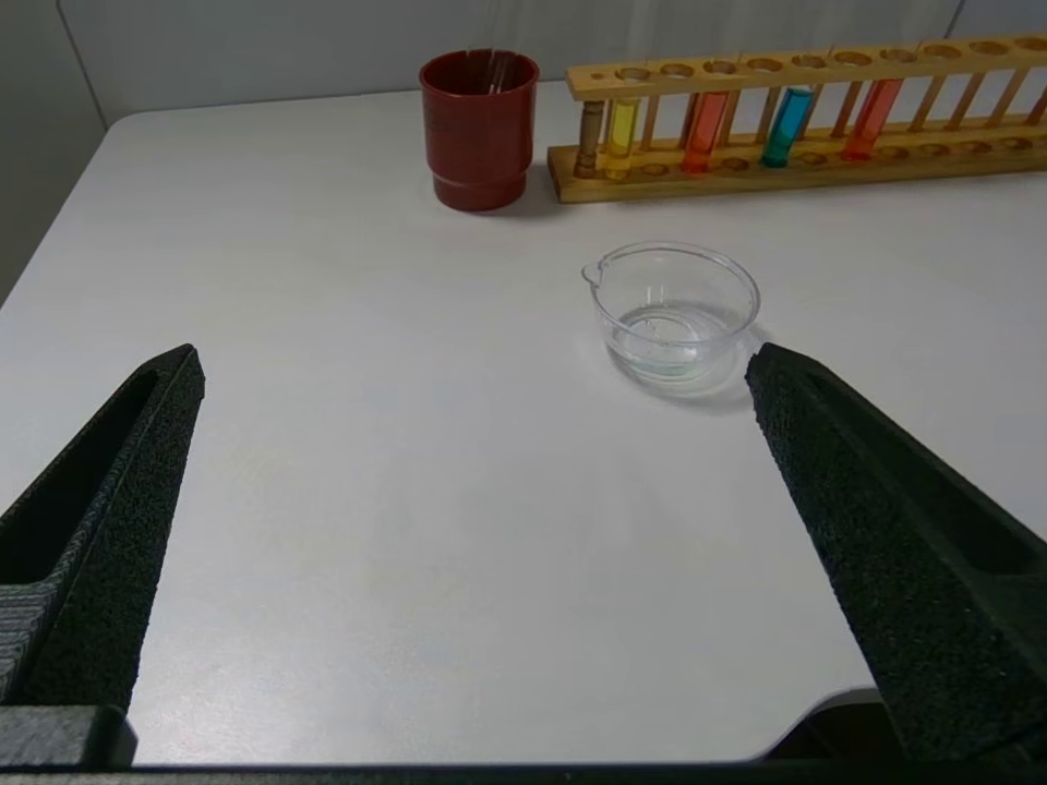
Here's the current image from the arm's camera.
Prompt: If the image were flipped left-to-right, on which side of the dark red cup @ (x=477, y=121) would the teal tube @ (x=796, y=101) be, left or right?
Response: Left.

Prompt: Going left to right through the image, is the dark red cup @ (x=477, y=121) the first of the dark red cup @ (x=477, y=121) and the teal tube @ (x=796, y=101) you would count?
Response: Yes.

